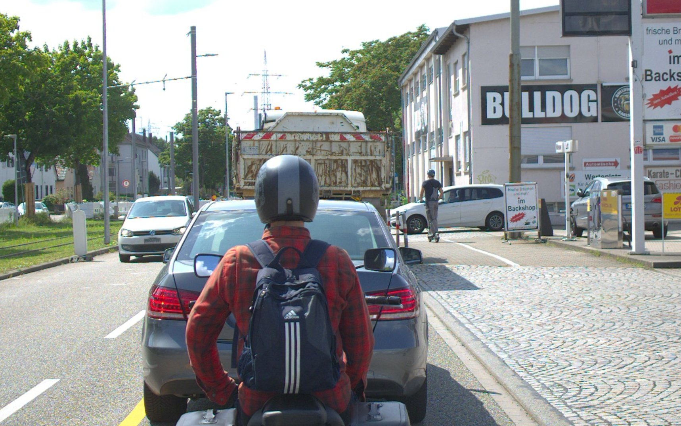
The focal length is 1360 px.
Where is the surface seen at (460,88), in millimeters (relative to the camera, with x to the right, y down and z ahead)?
(5241, -5405, 59255)

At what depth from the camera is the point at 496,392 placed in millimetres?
10570

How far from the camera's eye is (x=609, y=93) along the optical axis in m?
49.5

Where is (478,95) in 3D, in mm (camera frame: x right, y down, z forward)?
(5240, -4440, 51640)

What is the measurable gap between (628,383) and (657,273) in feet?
39.3

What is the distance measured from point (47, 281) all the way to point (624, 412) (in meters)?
15.8

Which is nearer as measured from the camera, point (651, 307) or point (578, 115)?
point (651, 307)

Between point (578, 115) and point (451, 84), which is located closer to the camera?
point (578, 115)

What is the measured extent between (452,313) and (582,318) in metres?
2.00

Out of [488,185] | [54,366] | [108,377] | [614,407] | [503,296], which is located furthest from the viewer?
[488,185]

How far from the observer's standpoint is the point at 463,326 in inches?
604

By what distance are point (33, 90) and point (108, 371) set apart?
52.9 metres

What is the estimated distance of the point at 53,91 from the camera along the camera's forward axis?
71792 millimetres

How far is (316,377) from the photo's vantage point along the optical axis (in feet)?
14.9

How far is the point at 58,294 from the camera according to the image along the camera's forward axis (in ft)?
66.4

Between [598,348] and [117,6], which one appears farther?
[117,6]

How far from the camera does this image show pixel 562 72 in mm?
49810

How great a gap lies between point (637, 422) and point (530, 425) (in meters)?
0.74

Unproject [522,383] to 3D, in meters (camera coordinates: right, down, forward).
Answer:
(1.45, 1.35, 10.83)

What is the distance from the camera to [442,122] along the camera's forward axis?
223 feet

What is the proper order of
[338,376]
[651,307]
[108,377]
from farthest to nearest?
[651,307]
[108,377]
[338,376]

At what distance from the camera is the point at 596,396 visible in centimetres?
990

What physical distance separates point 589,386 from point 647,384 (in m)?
0.43
